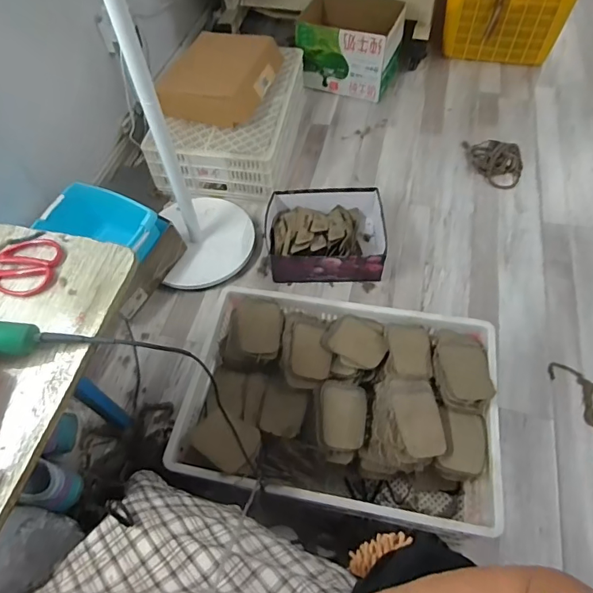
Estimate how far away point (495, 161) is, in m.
1.454
